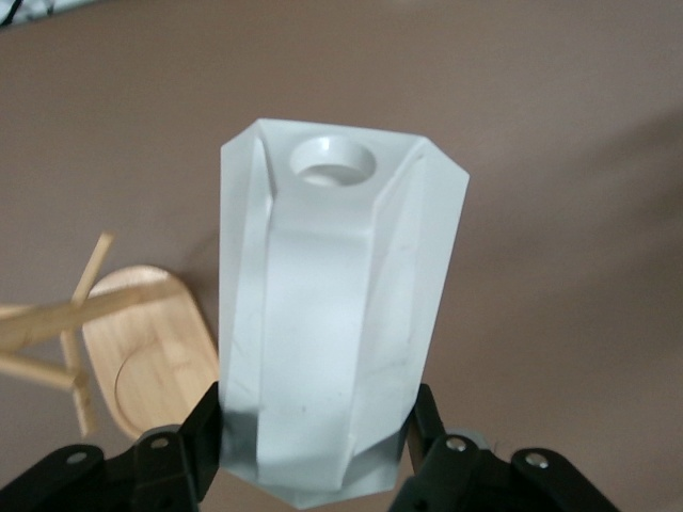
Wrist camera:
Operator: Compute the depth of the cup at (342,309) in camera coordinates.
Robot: roughly 99 millimeters
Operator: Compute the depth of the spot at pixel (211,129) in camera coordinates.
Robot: roughly 492 millimeters
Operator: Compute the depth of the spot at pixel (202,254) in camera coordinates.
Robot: roughly 497 millimeters
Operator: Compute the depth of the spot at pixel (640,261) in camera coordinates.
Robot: roughly 552 millimeters
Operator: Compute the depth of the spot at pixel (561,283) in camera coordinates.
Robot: roughly 543 millimeters
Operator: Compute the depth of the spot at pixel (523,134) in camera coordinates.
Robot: roughly 531 millimeters
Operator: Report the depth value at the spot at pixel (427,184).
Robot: roughly 109 millimeters
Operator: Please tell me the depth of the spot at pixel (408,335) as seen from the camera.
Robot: roughly 118 millimeters
